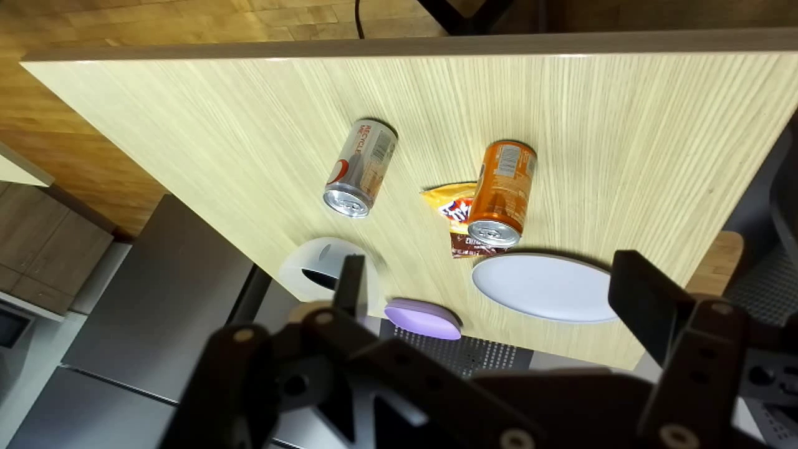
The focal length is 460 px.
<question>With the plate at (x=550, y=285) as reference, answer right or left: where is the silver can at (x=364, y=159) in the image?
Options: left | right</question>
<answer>left</answer>
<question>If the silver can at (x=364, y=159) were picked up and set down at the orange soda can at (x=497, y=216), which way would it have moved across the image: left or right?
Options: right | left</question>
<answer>right</answer>
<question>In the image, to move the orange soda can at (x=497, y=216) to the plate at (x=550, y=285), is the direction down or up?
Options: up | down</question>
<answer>down</answer>
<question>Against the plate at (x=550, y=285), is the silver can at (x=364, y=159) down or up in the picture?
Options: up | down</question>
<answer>up</answer>
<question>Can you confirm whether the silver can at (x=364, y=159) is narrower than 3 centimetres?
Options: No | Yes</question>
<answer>No</answer>
